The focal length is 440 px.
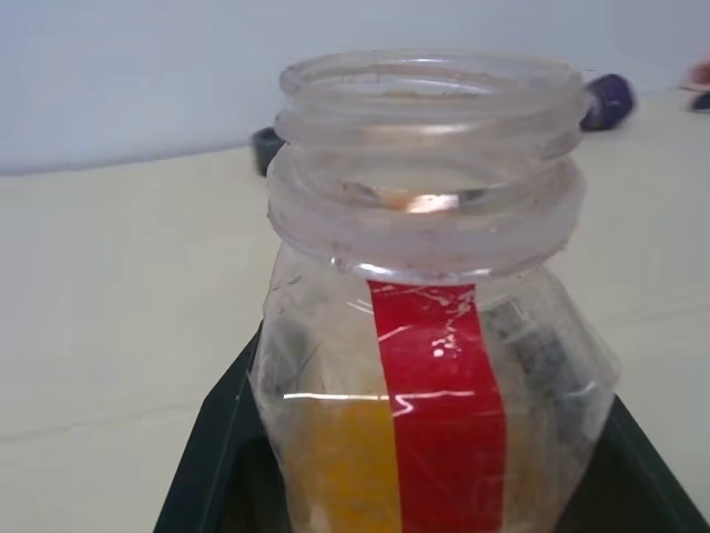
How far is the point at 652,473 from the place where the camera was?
0.200 ft

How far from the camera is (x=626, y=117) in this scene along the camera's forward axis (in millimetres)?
468

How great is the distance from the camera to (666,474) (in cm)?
6.1

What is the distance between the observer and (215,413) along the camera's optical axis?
6.7cm

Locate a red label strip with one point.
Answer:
(435, 388)

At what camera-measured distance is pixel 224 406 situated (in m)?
0.067

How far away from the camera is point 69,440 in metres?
0.204

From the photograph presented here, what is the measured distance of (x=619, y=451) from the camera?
6.5 centimetres

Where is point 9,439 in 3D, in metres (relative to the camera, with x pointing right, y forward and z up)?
(-0.167, 0.208, -0.083)

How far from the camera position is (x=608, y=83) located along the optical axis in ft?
1.474
